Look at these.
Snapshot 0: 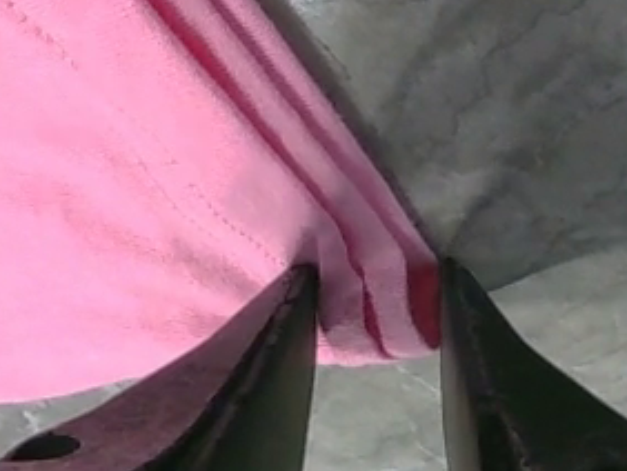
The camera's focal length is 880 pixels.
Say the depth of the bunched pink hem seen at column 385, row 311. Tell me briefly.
Around 150 mm.
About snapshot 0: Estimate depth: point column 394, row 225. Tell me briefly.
Approximately 137 mm.
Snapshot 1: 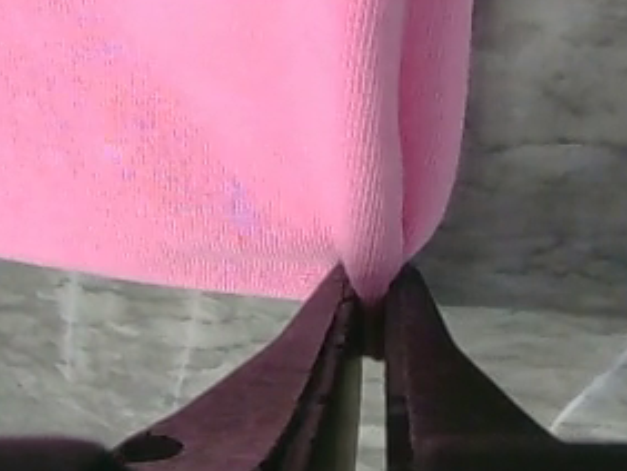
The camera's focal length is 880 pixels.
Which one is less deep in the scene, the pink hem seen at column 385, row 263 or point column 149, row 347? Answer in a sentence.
I'd say the pink hem seen at column 385, row 263.
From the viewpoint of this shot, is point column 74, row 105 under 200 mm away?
yes
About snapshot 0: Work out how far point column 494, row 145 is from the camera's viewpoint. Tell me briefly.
Depth: 121 mm.
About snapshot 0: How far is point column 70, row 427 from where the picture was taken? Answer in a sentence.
The depth is 86 mm.
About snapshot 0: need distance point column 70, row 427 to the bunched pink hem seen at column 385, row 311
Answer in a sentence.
That's roughly 73 mm.
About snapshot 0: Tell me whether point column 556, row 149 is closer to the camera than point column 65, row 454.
no
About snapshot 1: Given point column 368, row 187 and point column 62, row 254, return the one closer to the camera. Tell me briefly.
Point column 368, row 187.
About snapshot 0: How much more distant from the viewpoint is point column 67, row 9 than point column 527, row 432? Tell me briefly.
37 mm more distance.
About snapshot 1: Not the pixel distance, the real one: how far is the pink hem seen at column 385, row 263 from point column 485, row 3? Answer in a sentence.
I get 45 mm.
